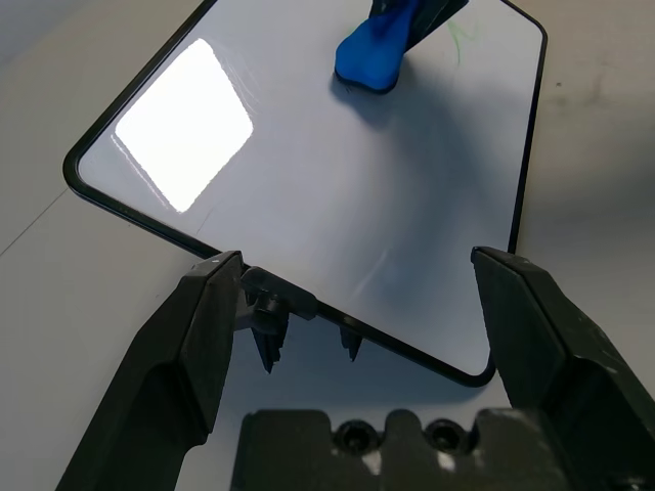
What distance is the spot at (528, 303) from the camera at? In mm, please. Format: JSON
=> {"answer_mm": 86}
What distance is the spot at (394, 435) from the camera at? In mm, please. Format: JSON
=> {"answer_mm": 60}
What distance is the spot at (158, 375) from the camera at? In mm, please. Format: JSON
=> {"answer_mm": 75}
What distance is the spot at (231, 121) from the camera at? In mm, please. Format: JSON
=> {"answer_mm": 187}
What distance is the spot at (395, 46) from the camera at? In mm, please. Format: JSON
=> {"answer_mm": 218}
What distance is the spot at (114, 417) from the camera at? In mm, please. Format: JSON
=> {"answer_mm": 65}
